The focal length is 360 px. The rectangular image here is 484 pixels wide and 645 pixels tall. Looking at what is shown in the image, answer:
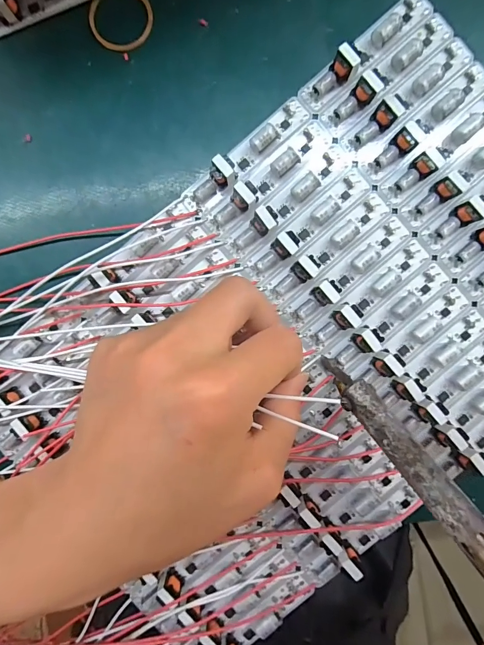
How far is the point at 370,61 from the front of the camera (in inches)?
7.04

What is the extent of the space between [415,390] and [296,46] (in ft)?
0.573

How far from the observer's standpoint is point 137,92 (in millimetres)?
178

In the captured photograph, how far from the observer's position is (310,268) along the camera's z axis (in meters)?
0.170

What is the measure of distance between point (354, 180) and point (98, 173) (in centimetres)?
12.8

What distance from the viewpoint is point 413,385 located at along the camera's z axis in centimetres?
17.2

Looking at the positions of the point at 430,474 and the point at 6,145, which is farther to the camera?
the point at 6,145

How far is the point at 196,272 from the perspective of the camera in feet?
0.595

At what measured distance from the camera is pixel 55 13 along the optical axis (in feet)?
0.569

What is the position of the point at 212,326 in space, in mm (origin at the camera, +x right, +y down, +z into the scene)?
(-11, 1, 129)

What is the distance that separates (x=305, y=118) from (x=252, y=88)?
1.19 inches

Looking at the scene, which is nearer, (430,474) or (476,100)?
(430,474)

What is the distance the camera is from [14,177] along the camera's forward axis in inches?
6.98

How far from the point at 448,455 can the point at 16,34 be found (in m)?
0.299

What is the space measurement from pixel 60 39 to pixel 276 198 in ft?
0.437

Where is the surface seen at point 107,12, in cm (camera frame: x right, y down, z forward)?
(-6.6, -15.2, 17.5)

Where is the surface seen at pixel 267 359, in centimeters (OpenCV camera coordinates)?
(0.8, 1.2, 12.2)

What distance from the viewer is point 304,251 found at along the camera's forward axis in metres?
0.182

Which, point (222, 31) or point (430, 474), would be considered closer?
point (430, 474)

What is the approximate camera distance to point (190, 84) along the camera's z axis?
178mm

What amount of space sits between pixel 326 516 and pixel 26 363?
0.165m
